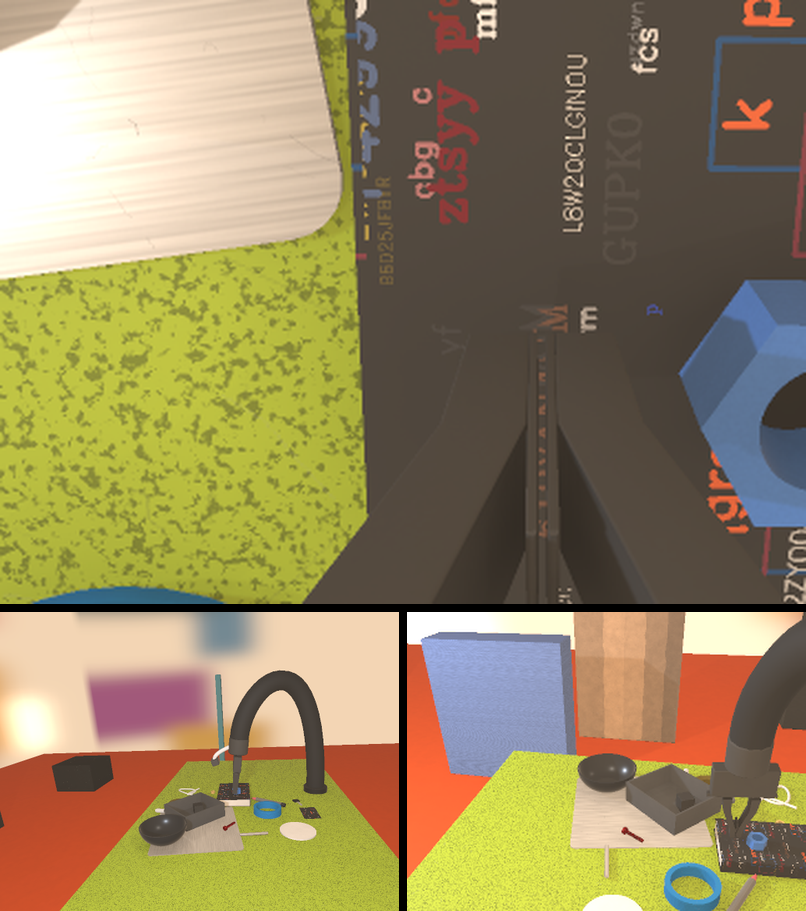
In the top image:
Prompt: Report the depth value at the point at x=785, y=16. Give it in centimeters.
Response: 11.9 centimeters

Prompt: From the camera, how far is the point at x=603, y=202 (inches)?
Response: 5.2 inches

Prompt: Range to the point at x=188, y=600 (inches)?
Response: 7.9 inches

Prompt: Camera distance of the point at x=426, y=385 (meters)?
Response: 0.147 meters

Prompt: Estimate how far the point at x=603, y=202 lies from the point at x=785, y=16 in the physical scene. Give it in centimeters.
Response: 3.7 centimeters

